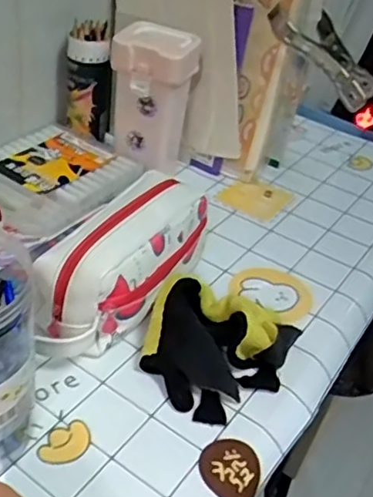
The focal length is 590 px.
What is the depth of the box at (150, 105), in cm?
65.4
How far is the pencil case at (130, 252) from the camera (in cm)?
51.7
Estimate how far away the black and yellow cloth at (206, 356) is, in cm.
49.1
